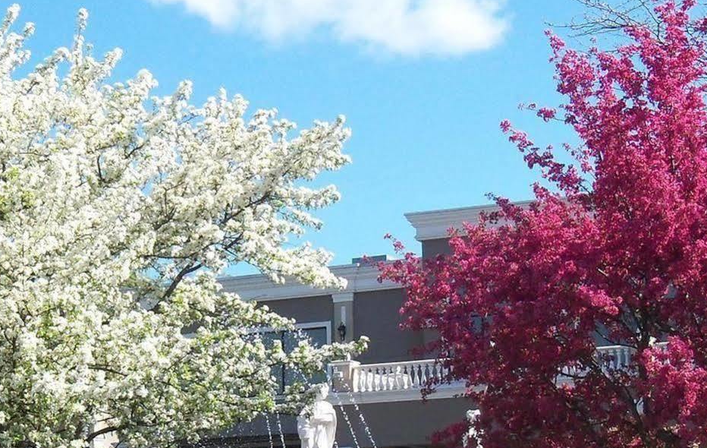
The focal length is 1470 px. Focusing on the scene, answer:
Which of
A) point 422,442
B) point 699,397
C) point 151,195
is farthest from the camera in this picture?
point 422,442

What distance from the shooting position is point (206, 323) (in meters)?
15.9

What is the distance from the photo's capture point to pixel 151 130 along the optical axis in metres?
16.0

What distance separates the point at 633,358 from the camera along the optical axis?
14261mm

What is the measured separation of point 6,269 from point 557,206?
5229 millimetres

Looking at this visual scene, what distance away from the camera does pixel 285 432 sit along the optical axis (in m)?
36.3

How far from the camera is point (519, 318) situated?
520 inches

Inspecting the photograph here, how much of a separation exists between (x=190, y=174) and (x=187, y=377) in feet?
7.11

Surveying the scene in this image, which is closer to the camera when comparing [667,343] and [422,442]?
[667,343]

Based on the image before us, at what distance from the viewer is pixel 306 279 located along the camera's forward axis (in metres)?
15.8

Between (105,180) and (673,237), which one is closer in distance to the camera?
(673,237)

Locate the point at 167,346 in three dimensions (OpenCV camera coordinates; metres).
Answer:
(-1.81, 1.19, 14.18)

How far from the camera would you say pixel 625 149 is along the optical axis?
1346 centimetres

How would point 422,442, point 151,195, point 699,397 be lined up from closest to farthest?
point 699,397 → point 151,195 → point 422,442

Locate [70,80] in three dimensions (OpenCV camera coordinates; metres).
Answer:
(-3.09, -1.56, 15.93)

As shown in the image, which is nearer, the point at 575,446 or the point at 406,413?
the point at 575,446

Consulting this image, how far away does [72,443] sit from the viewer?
13782 millimetres

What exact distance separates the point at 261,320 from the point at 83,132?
287 centimetres

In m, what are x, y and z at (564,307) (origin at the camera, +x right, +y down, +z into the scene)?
(1.88, 0.74, 13.15)

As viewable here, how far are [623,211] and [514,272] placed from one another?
1.14 meters

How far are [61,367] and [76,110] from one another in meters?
3.48

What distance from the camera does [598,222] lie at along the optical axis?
13710 millimetres

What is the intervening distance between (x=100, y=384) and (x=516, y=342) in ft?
12.6
